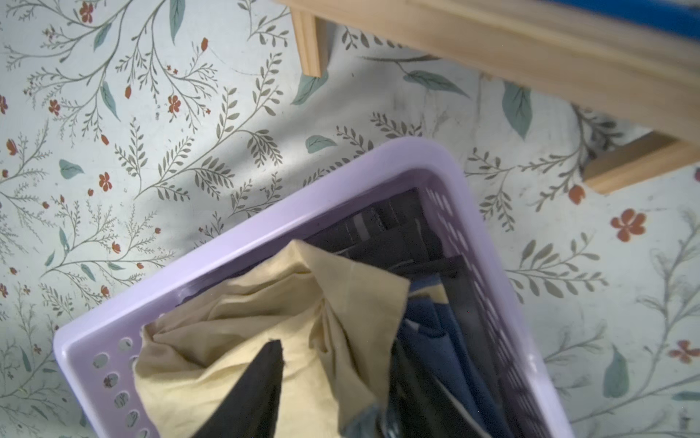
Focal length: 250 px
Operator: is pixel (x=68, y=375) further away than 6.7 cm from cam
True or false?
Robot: true
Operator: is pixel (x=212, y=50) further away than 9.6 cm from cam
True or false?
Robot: true
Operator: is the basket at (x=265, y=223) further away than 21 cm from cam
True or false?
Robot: false
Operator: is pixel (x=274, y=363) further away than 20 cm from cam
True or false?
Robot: false
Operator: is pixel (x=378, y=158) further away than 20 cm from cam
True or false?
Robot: false
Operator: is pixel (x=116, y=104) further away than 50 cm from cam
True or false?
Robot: false
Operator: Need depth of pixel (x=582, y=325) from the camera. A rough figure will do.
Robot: About 15 cm from the camera.
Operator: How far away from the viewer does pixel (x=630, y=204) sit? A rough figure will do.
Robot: 14 cm or so.
